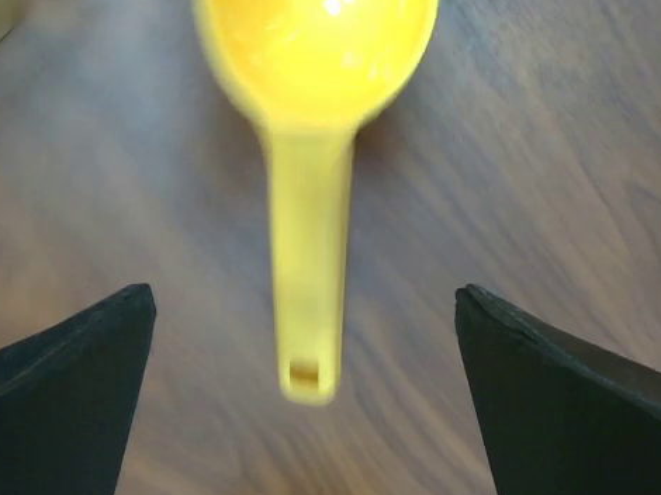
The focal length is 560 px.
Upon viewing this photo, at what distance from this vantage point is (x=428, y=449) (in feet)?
0.831

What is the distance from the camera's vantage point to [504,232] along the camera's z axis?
20.5cm

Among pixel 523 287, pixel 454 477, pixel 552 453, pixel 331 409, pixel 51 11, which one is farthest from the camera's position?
pixel 454 477

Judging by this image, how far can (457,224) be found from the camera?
0.665 feet

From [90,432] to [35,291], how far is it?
0.398 ft

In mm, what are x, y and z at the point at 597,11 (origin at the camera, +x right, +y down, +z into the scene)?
(83, -73, 171)

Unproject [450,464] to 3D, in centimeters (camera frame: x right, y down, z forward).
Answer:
(5.5, 9.9, 25.8)

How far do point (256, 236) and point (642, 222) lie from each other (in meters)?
0.141

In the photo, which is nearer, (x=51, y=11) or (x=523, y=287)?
(x=51, y=11)

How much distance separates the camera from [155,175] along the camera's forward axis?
0.189 metres

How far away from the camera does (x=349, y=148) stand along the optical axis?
140 millimetres

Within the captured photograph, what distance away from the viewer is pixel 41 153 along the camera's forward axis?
0.603 ft

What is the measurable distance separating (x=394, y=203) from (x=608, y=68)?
81 millimetres

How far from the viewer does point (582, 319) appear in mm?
224

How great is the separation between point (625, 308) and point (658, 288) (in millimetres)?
14

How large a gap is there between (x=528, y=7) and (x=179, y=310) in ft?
0.530

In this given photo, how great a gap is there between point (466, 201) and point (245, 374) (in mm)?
113

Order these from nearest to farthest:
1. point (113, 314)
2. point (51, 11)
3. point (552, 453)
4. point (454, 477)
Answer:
point (552, 453), point (113, 314), point (51, 11), point (454, 477)

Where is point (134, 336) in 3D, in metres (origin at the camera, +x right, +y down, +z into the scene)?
(-0.048, 0.022, 0.135)

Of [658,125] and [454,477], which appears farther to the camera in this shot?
[454,477]

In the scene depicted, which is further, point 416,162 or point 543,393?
point 416,162

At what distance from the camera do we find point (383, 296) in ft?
0.706

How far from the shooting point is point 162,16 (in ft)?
0.545
